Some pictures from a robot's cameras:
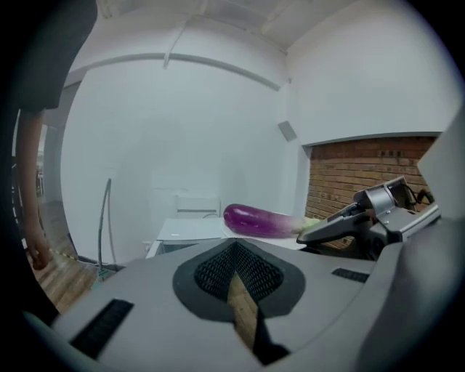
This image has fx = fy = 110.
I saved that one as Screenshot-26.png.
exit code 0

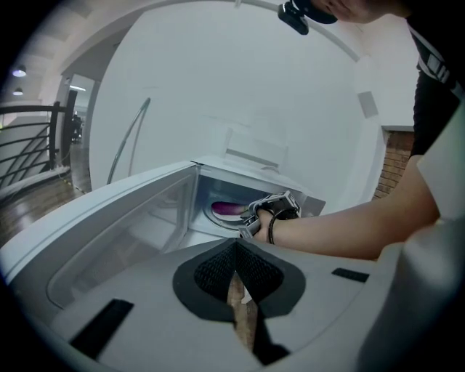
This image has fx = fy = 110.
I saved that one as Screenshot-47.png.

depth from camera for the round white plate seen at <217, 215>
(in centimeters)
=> 43.1 cm.
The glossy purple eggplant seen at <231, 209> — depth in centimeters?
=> 45.1 cm.
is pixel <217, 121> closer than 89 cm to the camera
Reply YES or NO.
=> YES.
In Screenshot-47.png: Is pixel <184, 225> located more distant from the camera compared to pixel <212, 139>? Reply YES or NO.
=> NO.
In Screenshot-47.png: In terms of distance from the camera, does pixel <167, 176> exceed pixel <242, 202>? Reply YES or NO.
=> NO.
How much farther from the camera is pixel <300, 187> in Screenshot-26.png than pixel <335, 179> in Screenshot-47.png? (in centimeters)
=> 40.1 cm.
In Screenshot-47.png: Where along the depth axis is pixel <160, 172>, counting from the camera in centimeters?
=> 15.1 cm.
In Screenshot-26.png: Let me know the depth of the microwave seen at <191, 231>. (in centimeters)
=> 59.2 cm.
